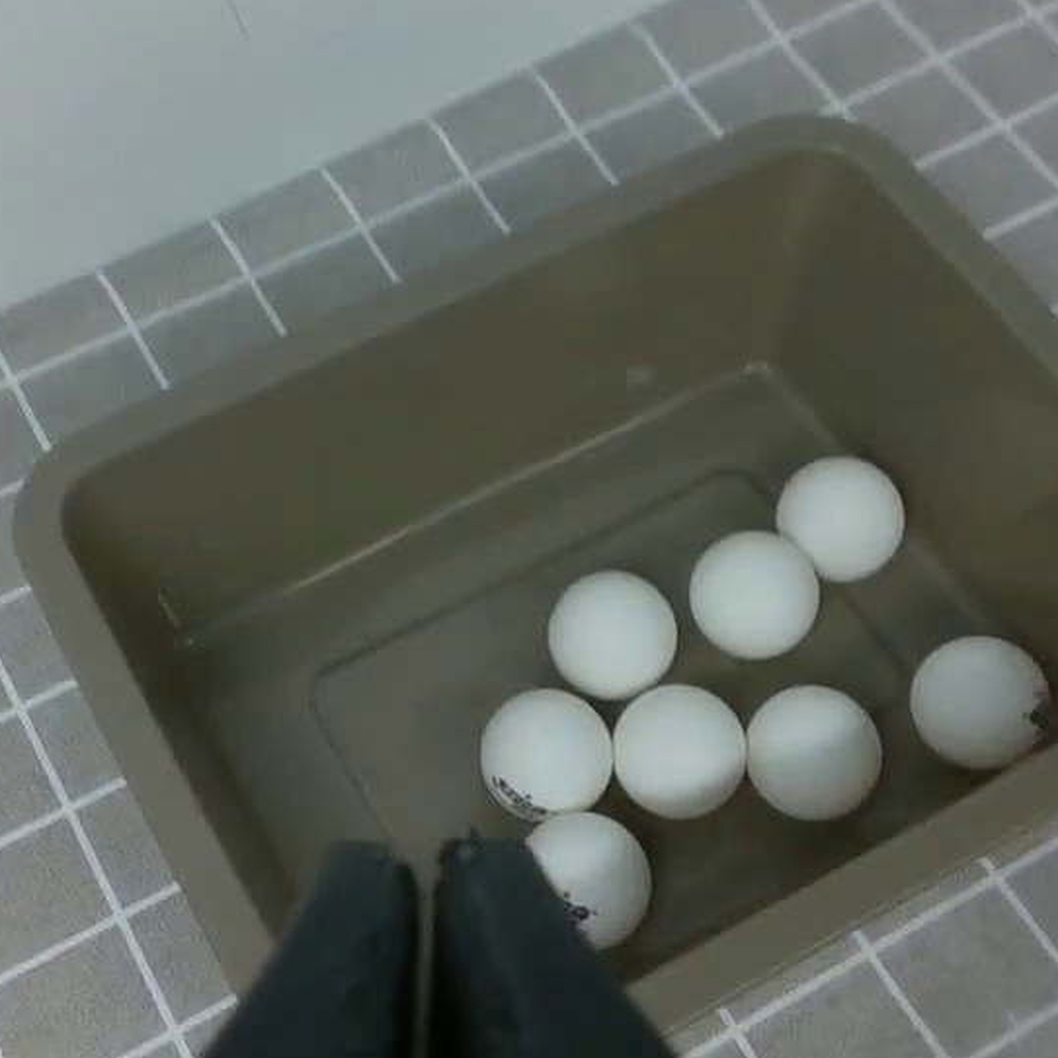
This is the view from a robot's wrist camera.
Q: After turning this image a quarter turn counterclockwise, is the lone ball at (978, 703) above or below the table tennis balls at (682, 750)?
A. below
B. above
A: B.
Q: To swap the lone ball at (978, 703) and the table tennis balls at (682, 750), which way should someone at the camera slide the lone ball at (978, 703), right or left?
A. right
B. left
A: B.
